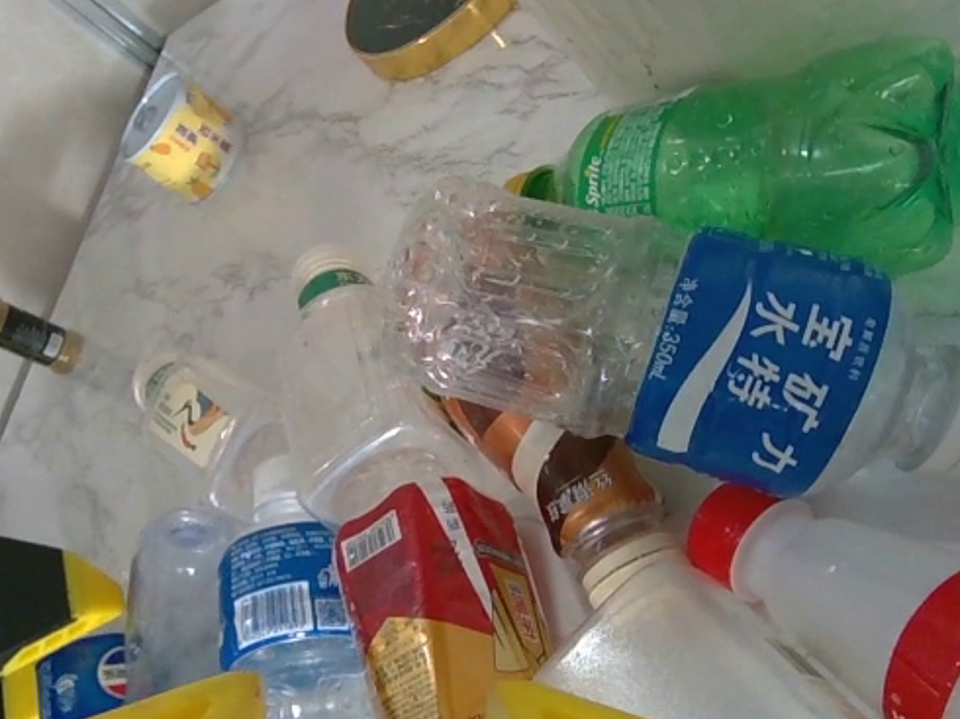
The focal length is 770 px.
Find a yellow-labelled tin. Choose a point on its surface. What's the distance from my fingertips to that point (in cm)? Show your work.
Where the fingertips would meet: at (376, 715), depth ~ 9.3 cm
Yellow-labelled tin: at (183, 138), depth ~ 54.9 cm
Ahead = object depth - fingertip depth = 54.9 - 9.3 = 45.6 cm
Right of the fingertips ~ -13.5 cm
Down from the fingertips ~ -23.6 cm
Straight-line distance = sqrt(ahead**2 + right**2 + down**2) = sqrt(45.6**2 + (-13.5)**2 + (-23.6)**2) = 53.1 cm
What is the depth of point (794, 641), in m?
0.18
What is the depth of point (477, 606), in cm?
22.9
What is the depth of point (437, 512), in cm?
24.7
